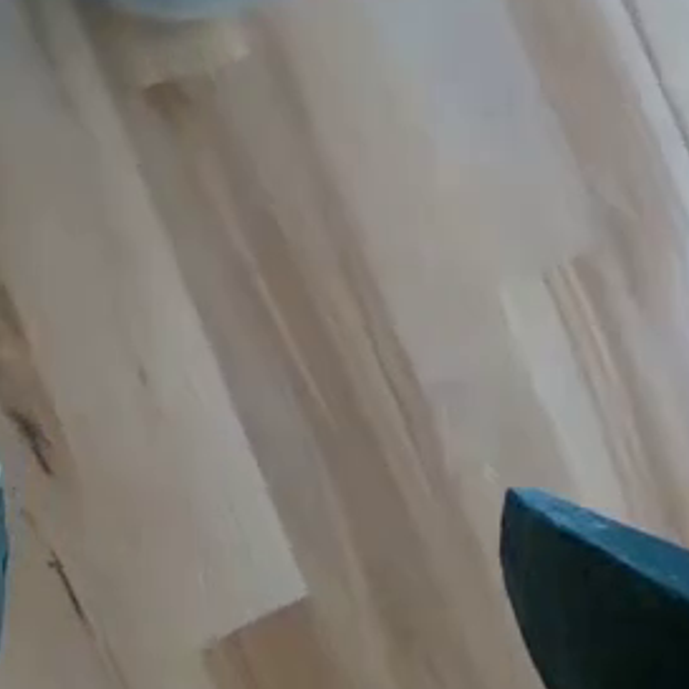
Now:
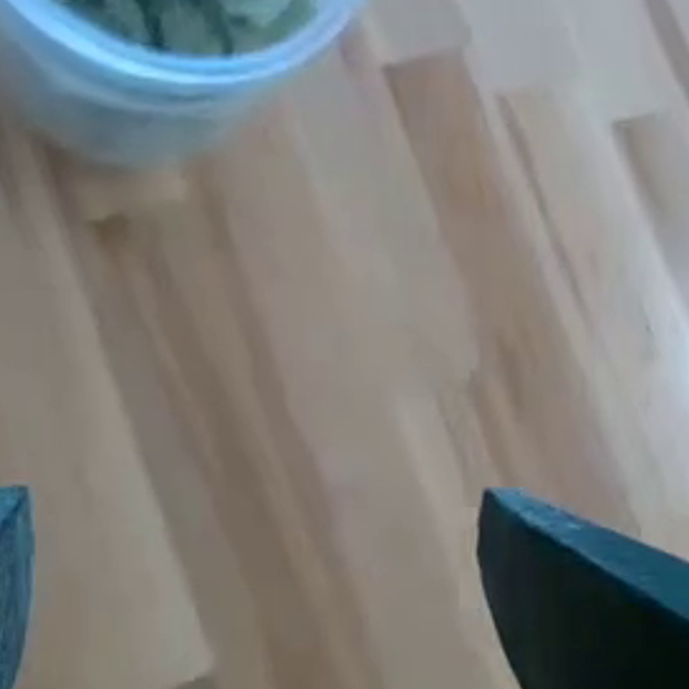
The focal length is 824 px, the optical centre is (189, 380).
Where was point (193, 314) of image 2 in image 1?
[264, 192]
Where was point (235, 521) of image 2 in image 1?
[324, 427]
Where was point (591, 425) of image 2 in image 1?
out of view
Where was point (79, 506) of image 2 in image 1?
[146, 415]
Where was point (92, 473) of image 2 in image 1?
[158, 377]
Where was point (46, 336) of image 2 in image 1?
[98, 222]
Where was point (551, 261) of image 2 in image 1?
[665, 123]
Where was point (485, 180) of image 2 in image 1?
[588, 31]
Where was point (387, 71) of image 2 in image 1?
out of view
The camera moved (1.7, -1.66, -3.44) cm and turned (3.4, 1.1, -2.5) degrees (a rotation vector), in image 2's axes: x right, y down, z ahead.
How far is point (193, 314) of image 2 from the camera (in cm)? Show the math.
Match in image 1: (264, 192)
Lens distortion: small
Without the rotation = (264, 192) rotated by (-3.4, -1.1, 2.5) degrees = (254, 246)
Shift in y = 246 − 314 = -68 px
Pixels from centre = 246 − 380 = -134 px
Depth = (focal length × move down − pixels from centre × move ahead) ÷ shift = (824 × (-1.66) − (-134) × (-3.44)) ÷ (-68) = (-1367.84 − 460.96) ÷ (-68) = -1828.8 ÷ (-68) = 26.9 cm
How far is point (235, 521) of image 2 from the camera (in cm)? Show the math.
Match in image 1: (324, 427)
Lens distortion: small
Without the rotation = (324, 427) rotated by (-3.4, -1.1, 2.5) degrees = (305, 482)
Shift in x = 305 − 235 = 70 px
Pixels from centre = 305 − 189 = 116 px
Depth = (focal length × move right − pixels from centre × move ahead) ÷ shift = (824 × 1.7 − 116 × (-3.44)) ÷ 70 = (1400.8 − (-399.04)) ÷ 70 = 1799.84 ÷ 70 = 25.7 cm
